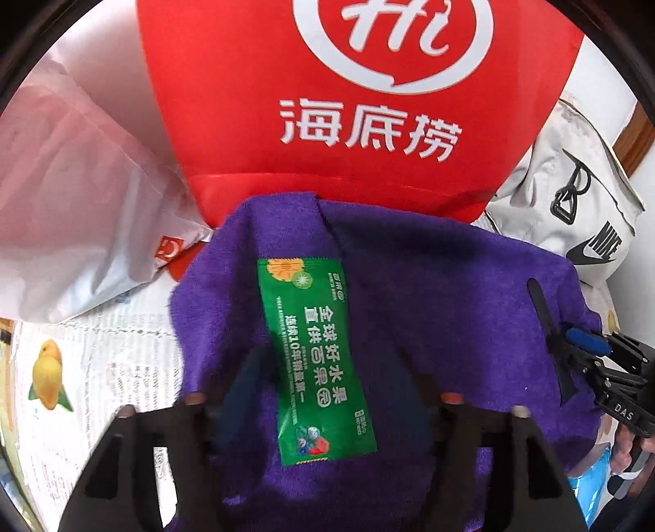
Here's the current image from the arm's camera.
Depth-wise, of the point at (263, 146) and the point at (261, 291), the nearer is the point at (263, 146).
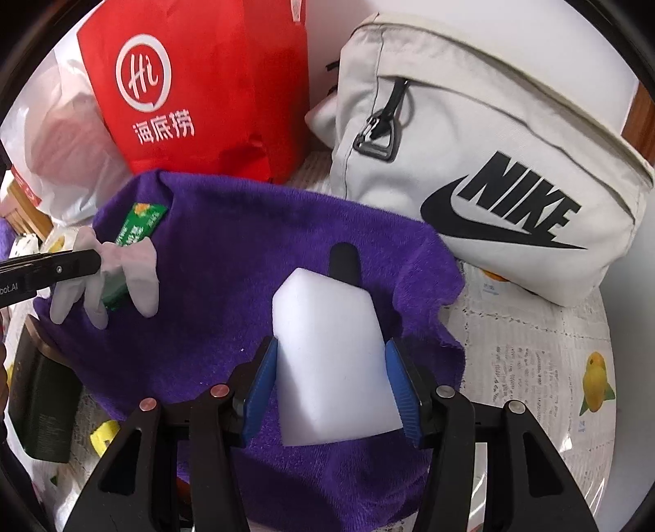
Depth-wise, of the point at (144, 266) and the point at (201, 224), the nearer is the point at (144, 266).
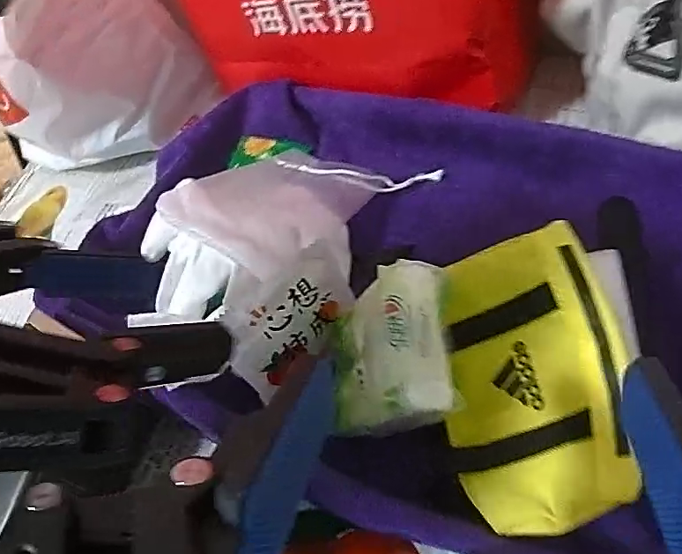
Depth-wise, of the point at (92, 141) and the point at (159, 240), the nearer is the point at (159, 240).
